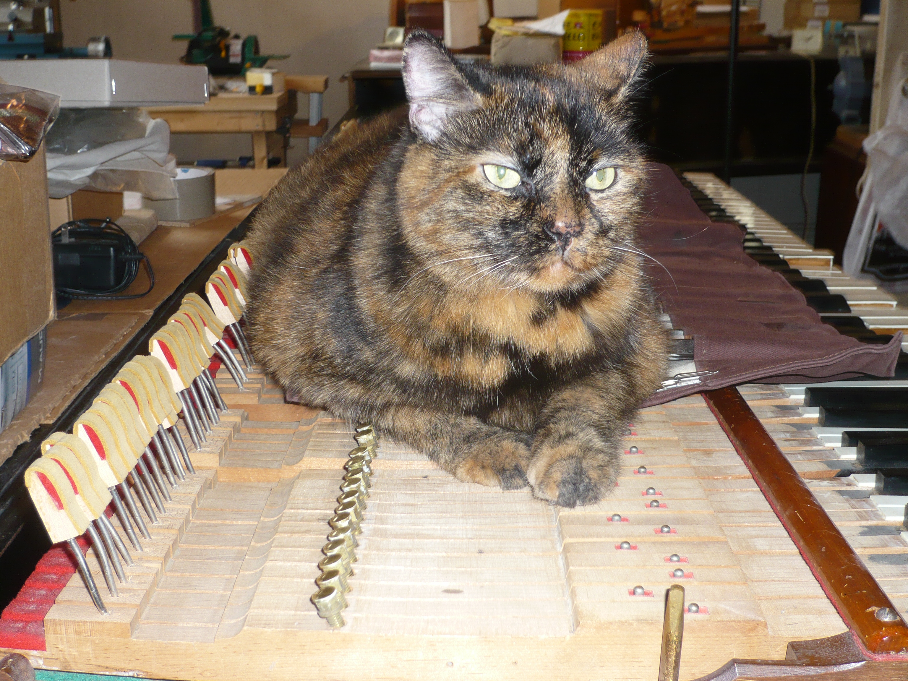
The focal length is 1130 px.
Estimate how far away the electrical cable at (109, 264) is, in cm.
100.8
